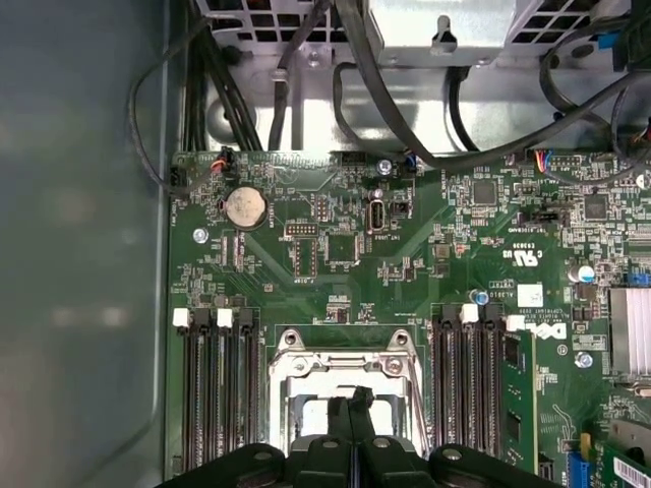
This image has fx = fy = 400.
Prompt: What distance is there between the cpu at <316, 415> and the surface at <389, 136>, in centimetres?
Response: about 15.2 cm

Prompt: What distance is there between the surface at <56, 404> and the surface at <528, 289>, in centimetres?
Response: about 20.9 cm

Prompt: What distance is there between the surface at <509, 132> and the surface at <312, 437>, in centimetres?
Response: about 19.6 cm

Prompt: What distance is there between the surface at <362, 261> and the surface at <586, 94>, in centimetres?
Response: about 16.4 cm

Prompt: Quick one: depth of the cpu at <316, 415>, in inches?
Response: about 7.7 in

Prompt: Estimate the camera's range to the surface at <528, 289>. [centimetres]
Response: about 20.7 cm

